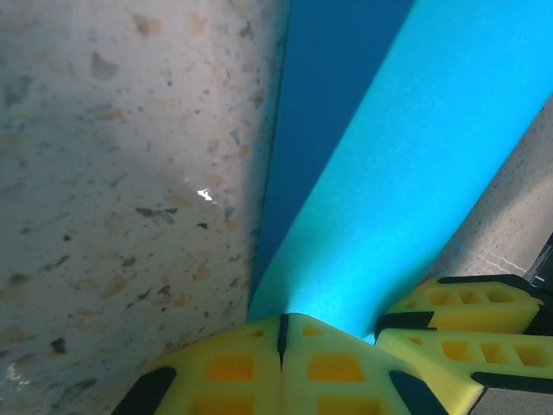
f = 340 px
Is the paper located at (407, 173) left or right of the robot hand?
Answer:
It's right for the paper located at (407, 173).
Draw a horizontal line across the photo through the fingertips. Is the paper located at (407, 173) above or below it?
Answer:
In the photo, the paper located at (407, 173) is above the fingertips.
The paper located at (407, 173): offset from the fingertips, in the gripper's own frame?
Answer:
The gripper should go 3.6 cm to the right, 3.7 cm up and 2.5 cm forward.
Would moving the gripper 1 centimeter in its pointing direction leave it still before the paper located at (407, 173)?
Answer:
Yes
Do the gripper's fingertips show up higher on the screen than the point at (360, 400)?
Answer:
Yes.
